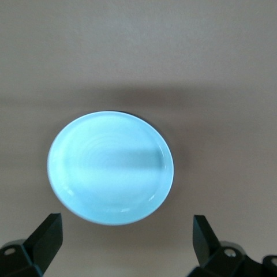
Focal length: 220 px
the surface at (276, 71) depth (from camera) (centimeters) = 29.6
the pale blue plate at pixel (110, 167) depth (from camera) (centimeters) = 34.7
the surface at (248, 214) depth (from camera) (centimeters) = 36.8
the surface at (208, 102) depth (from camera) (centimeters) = 31.2
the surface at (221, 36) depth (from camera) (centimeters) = 28.5
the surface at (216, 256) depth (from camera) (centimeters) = 10.1
